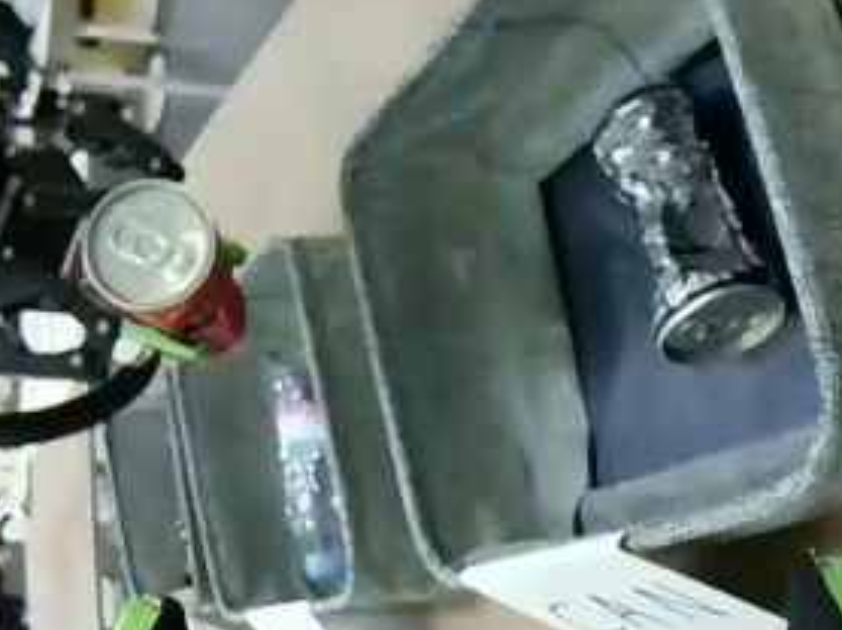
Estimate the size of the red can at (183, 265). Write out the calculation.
Real span ≈ 6.9 cm
Opposite edges: (88, 221), (241, 292)
Span in the image = √((241 − 88)² + (292 − 221)²) = 169 px
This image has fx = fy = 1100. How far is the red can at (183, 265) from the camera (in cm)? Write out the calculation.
Distance from the camera = focal length × real span / span in the image = 1100 × 6.9 / 169 = 44.9 cm
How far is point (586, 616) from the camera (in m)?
0.450
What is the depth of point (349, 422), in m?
0.609
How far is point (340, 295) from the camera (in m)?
0.627
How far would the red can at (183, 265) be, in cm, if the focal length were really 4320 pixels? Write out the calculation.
Distance from the camera = focal length × real span / span in the image = 4320 × 6.9 / 169 = 176.4 cm
